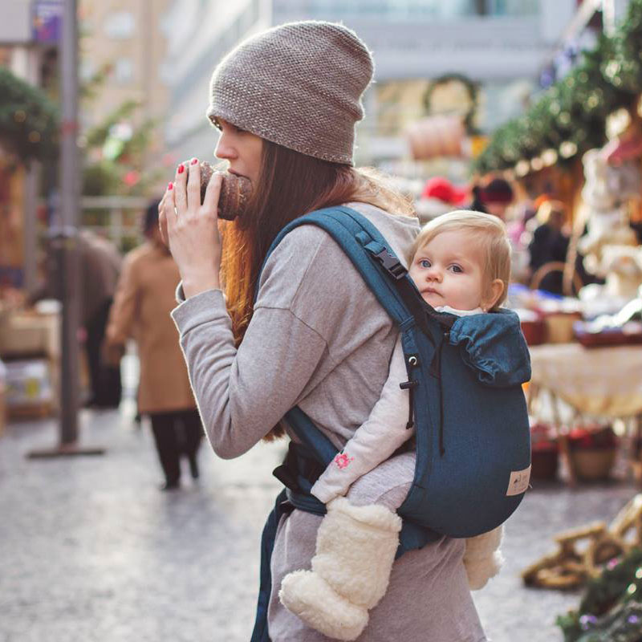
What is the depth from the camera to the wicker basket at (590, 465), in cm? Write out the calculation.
Edges: (570, 462), (614, 462)
Physical size parallel to the image plane ≈ 27.9 cm
Apparent size = 614 - 570 = 44 px
Focal length ≈ 1340 px
Depth = focal length * physical size / apparent size = 1340 * 27.9 / 44 = 849.7 cm
